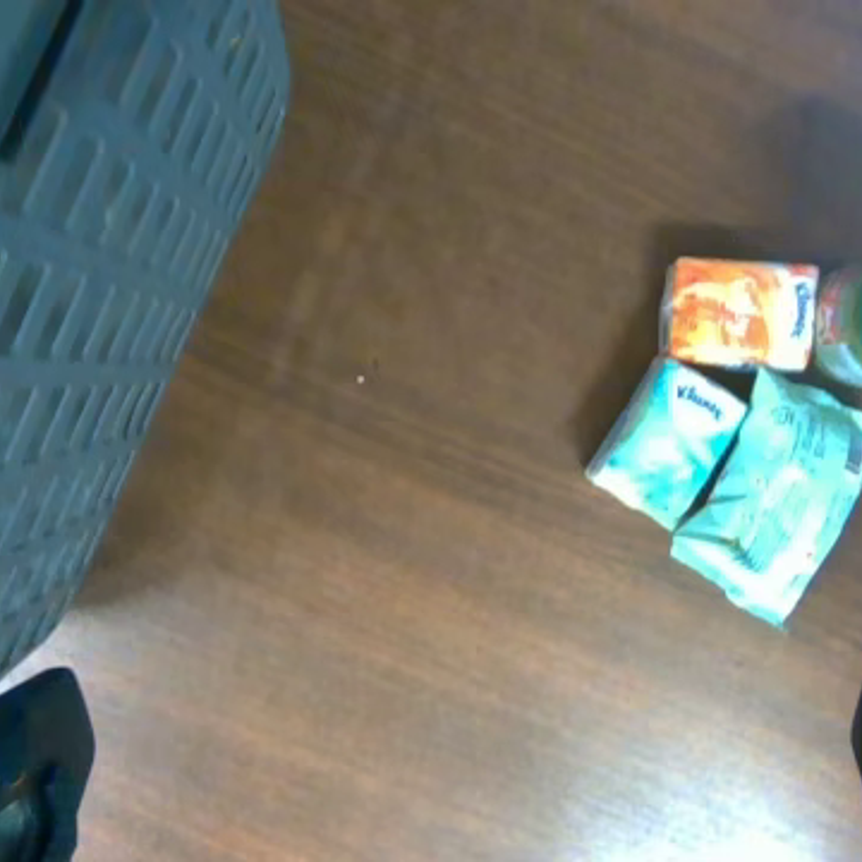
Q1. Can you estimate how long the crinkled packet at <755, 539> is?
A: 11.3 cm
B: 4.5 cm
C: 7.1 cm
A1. A: 11.3 cm

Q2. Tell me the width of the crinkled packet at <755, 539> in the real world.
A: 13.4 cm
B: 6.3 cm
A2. B: 6.3 cm

